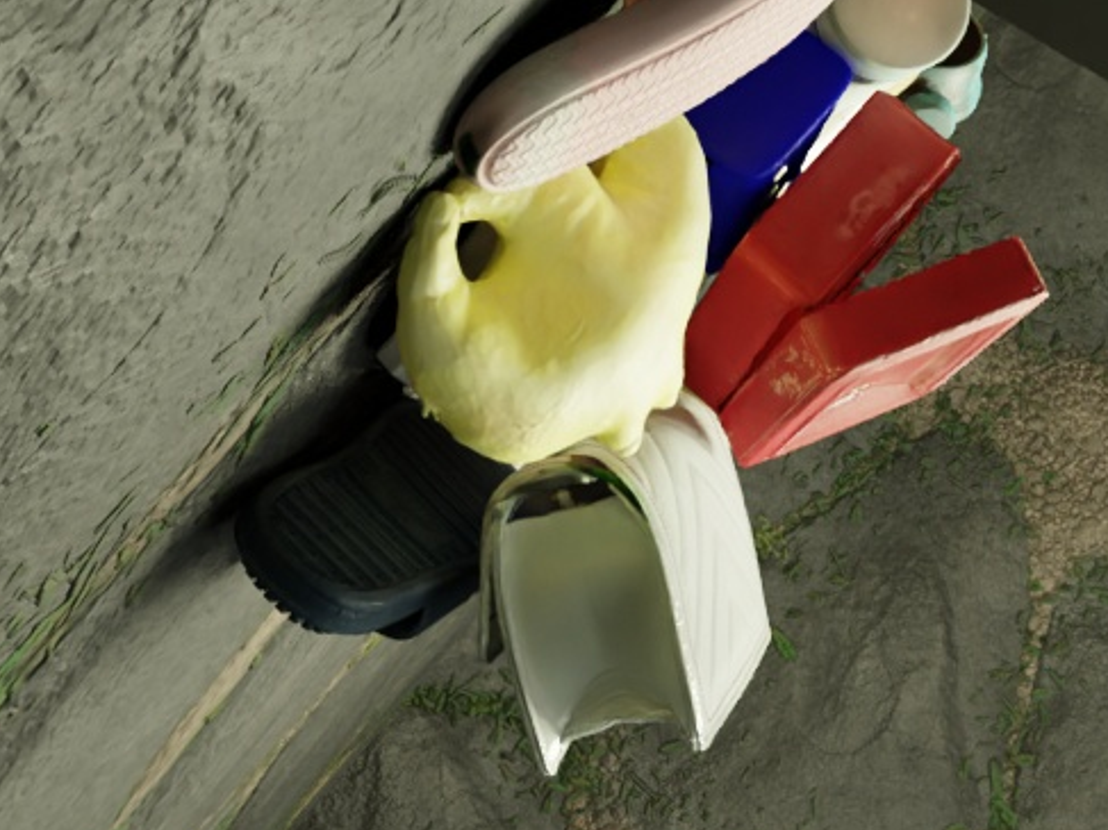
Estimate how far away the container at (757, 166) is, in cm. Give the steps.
Edge pixels: (853, 76), (705, 257)
Actual size parallel to the image plane: about 11.0 cm
Size in pixels = sqrt((853 - 705)^2 + (257 - 76)^2) = 234 px
Focal length: about 2090 px
Depth = focal length * actual size / size in pixels = 2090 * 11.0 / 234 = 98.2 cm
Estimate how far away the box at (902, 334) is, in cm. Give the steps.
Edge pixels: (684, 377), (958, 157)
Actual size parallel to the image plane: about 16.8 cm
Size in pixels = sqrt((958 - 684)^2 + (377 - 157)^2) = 351 px
Depth = focal length * actual size / size in pixels = 2090 * 16.8 / 351 = 100.0 cm
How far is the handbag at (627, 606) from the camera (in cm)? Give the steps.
Edge pixels: (695, 395), (695, 750)
Actual size parallel to the image plane: about 16.6 cm
Size in pixels = 750 - 395 = 355 px
Depth = focal length * actual size / size in pixels = 2090 * 16.6 / 355 = 97.7 cm
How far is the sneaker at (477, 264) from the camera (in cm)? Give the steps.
Edge pixels: (383, 370), (713, 272)
Actual size parallel to the image plane: about 15.5 cm
Size in pixels = sqrt((713 - 383)^2 + (370 - 272)^2) = 344 px
Depth = focal length * actual size / size in pixels = 2090 * 15.5 / 344 = 94.2 cm
